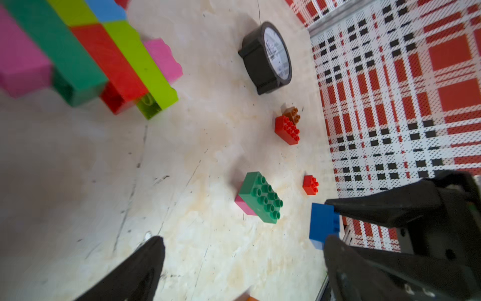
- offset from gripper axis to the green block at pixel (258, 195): 1.8 centimeters to the right, 4.8 centimeters down
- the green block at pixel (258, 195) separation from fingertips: 10.6 centimeters
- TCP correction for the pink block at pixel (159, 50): 7.0 centimeters to the left, 9.3 centimeters up
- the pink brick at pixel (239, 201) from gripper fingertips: 12.6 centimeters
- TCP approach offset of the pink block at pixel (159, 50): 9.9 centimeters
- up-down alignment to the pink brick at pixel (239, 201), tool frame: 6.8 centimeters down
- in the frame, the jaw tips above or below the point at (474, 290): above
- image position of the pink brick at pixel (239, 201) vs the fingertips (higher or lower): higher
